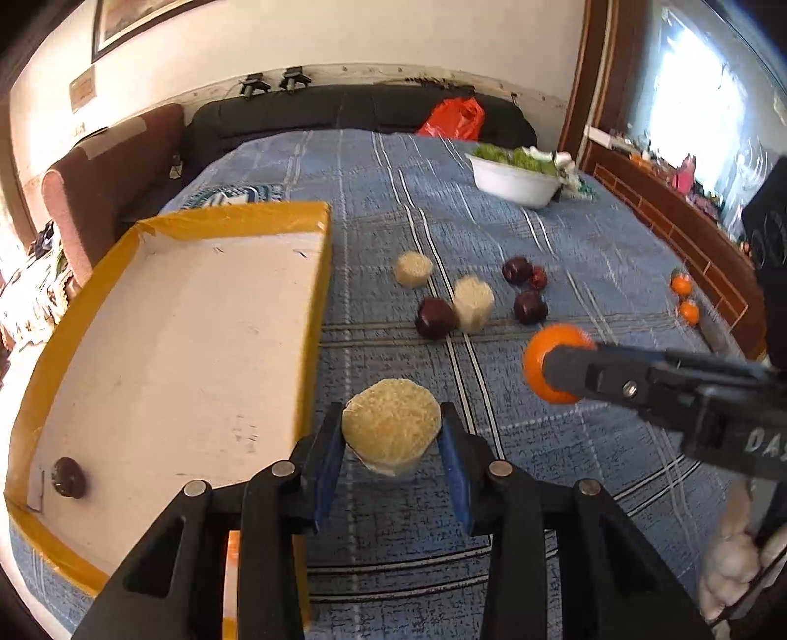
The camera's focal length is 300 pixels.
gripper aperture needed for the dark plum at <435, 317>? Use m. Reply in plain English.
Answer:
For the dark plum at <435, 317>, the width is 0.030 m.
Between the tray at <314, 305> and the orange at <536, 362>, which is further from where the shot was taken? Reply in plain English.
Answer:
Of the two, the orange at <536, 362> and the tray at <314, 305>, the farther is the tray.
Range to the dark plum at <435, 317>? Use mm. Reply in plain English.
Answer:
Seen from the camera, the dark plum at <435, 317> lies at a depth of 204 mm.
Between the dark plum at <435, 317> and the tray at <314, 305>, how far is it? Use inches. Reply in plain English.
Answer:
The straight-line distance between the tray at <314, 305> and the dark plum at <435, 317> is 3.2 in.
